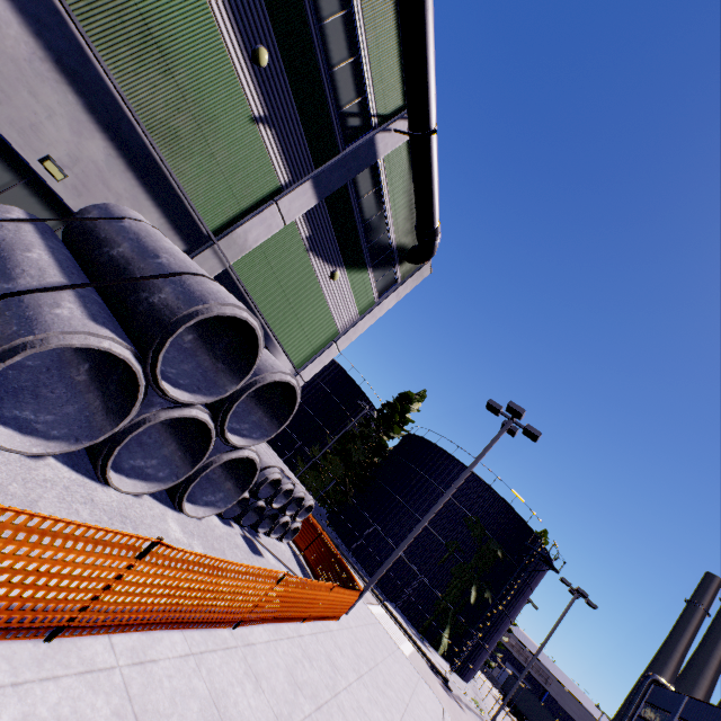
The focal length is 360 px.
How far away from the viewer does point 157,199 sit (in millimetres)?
10070

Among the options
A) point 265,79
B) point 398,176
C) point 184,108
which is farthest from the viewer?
point 398,176

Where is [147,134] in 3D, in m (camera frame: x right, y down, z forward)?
(-5.30, -5.60, 8.95)

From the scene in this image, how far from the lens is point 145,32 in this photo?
8172 millimetres

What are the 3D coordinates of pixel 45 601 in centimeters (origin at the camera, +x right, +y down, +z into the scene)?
(-249, 191, 286)

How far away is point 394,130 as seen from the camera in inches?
552

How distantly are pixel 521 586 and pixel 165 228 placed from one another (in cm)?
3570

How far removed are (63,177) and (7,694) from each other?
9.79m

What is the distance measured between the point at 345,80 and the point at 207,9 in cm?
473

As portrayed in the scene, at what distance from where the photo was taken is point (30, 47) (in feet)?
23.6

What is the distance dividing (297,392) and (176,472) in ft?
9.68

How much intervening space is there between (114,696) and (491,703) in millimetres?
47285

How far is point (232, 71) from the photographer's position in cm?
969

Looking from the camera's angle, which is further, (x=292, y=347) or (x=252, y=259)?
(x=292, y=347)

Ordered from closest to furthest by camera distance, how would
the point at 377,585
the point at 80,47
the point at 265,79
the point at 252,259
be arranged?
1. the point at 80,47
2. the point at 265,79
3. the point at 252,259
4. the point at 377,585

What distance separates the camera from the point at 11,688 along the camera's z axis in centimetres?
264

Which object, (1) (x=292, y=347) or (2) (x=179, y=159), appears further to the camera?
(1) (x=292, y=347)

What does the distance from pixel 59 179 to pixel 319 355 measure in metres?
11.9

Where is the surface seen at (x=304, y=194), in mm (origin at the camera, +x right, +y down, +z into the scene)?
(-1998, -5953, 12914)

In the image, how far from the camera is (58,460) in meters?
5.55

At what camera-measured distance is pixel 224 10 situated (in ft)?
29.2

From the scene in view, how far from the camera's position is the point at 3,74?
281 inches

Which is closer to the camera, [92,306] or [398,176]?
[92,306]
